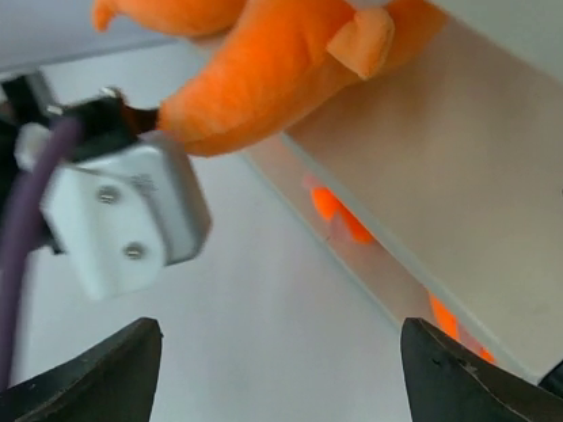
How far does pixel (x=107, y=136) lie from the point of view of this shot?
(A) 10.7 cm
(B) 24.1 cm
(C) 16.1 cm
C
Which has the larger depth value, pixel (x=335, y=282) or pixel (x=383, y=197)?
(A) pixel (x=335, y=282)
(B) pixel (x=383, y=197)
A
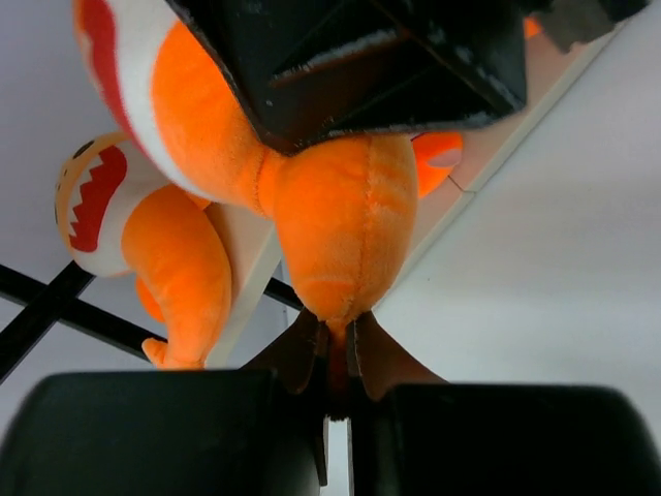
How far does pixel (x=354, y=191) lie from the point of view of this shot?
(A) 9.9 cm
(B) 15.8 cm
A
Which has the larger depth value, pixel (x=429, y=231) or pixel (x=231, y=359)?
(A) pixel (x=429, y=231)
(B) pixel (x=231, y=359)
B
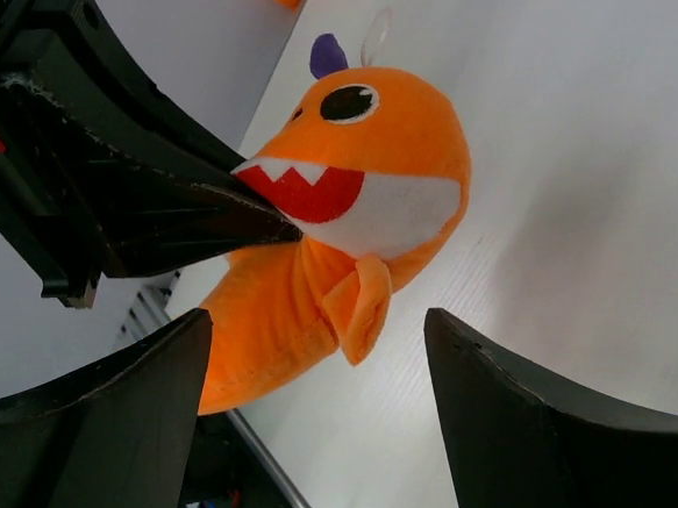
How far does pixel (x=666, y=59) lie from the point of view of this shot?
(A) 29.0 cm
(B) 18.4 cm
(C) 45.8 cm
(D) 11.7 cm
A
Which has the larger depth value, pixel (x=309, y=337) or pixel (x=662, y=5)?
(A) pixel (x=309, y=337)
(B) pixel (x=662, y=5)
B
